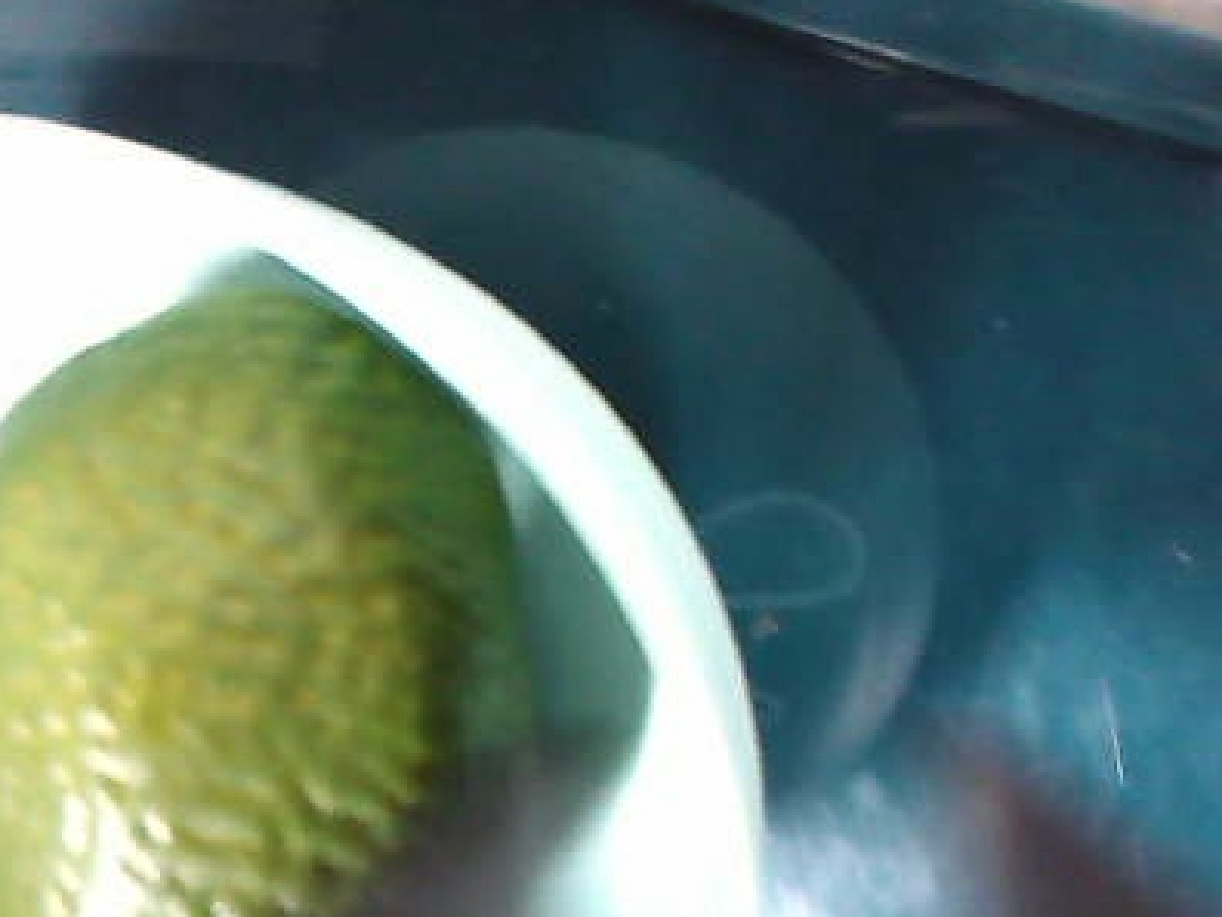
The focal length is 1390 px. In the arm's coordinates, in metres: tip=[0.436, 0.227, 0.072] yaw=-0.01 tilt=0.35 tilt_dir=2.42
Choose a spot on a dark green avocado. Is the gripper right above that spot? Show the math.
Dark green avocado: at (220, 665)
Going straight down, the gripper lands at: (764, 762)
Error right in the image ≈ -0.039 m
Error up in the image ≈ 0.012 m
Image right, in the arm's axes = (cos(yaw), sin(yaw)) = (cos(-0.01), sin(-0.01)) = (1.000, -0.010)
Image up, in the arm's axes = (-sin(yaw), cos(yaw)) = (0.010, 1.000)
Move = error right · image right + error up · image up = -0.039 · (1.000, -0.010) + 0.012 · (0.010, 1.000) = (-0.039, 0.012) m
Goal = tip + move = (0.436, 0.227) + (-0.039, 0.012) = (0.397, 0.239) m
Length of the move = √((-0.039)² + 0.012²) = 0.041 m
Lined up (within 0.02 m)? 0.041 ≥ 0.02, so no
